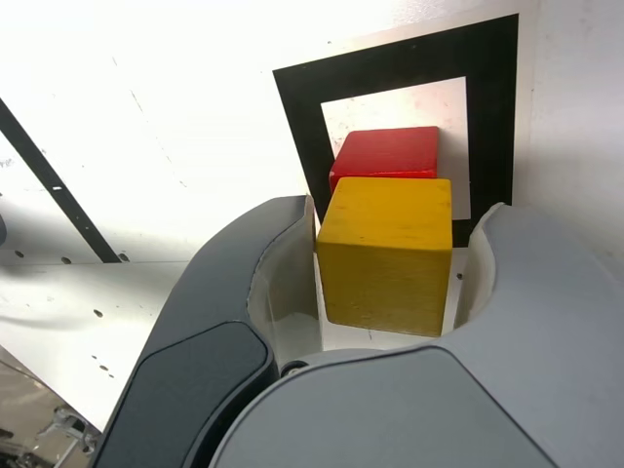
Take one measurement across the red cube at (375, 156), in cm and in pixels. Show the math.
True size: about 4.1 cm
Edge pixels: (334, 161), (438, 149)
Apparent size = sqrt((438 - 334)^2 + (161 - 149)^2) = 105 px
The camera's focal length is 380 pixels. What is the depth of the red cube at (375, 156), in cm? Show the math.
Distance = focal length * true size / apparent size = 380 * 4.1 / 105 = 14.8 cm
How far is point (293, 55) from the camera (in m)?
0.16
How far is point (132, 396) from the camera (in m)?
0.07
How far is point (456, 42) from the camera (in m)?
0.14
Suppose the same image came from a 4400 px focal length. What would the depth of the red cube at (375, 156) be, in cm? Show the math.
Distance = focal length * true size / apparent size = 4400 * 4.1 / 105 = 171.8 cm
